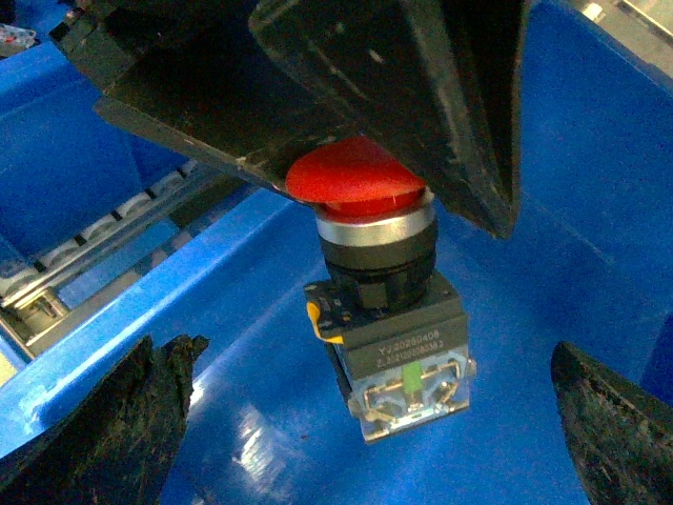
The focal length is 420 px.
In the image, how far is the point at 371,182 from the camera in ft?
0.274

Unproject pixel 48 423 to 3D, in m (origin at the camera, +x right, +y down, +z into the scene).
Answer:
(-0.106, 0.061, 0.152)

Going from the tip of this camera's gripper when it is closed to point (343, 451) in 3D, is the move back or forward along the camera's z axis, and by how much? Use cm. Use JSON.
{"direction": "forward", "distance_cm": 20.9}

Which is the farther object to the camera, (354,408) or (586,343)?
(586,343)

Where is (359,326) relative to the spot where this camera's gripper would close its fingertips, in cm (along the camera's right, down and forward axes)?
(-0.2, -0.6, 0.3)

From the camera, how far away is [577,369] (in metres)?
0.088

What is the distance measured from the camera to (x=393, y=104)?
6.1 cm

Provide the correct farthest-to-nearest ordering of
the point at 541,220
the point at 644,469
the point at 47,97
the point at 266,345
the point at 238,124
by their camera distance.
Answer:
1. the point at 541,220
2. the point at 266,345
3. the point at 47,97
4. the point at 238,124
5. the point at 644,469

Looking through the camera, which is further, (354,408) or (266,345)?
(266,345)

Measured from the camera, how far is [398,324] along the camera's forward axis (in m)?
0.105

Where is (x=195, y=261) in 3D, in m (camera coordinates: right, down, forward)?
(-0.064, 0.002, 0.189)

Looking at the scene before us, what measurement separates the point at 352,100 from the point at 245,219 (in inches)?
5.95

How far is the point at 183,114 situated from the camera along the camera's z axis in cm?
9.6

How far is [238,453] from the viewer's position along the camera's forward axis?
0.296 metres

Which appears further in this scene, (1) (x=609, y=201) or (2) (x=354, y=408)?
(1) (x=609, y=201)

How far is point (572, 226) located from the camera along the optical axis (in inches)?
18.39

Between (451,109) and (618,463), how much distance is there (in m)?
0.073

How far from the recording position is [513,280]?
1.373 ft

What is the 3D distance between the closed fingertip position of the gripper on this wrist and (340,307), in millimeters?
15

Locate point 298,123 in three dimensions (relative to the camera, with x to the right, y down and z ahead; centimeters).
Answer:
(-1.0, -3.3, 10.3)

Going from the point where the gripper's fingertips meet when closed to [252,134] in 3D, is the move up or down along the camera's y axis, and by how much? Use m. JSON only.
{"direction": "up", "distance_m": 0.052}

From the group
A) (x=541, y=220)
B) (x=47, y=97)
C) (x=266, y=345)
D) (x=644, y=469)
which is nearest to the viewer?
(x=644, y=469)

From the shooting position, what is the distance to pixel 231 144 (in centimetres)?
9.9

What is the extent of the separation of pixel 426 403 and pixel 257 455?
22.1cm

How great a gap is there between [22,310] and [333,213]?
1.291ft

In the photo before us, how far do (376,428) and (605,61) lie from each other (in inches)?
16.00

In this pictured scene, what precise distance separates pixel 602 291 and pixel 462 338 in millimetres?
416
